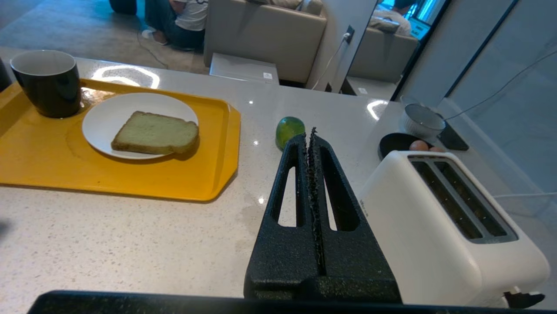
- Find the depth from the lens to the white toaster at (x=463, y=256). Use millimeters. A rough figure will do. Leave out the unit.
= 309
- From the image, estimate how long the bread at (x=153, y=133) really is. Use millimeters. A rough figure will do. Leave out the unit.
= 137
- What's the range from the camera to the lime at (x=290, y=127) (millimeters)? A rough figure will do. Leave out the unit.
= 581
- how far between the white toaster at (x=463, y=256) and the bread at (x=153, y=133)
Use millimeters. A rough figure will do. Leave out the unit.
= 503
